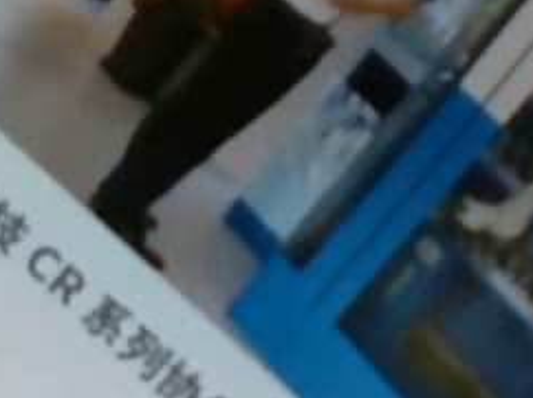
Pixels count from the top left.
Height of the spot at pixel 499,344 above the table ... 0.0 centimeters
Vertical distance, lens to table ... 13.2 centimeters
